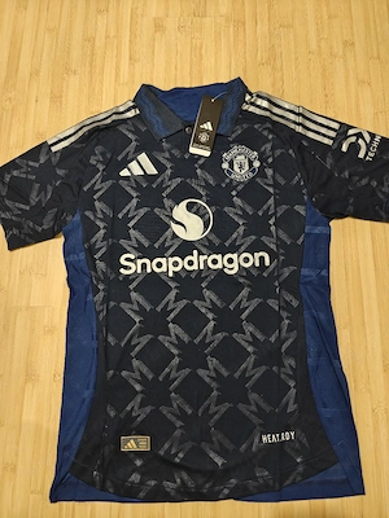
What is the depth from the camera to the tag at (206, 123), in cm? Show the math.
Edges: (213, 97), (199, 155)
Actual span across the line of sight ≈ 11.5 cm
Span in the image = sqrt((213 - 199)^2 + (155 - 97)^2) = 60 px
Focal length ≈ 340 px
Depth = focal length * actual span / span in the image = 340 * 11.5 / 60 = 65.2 cm
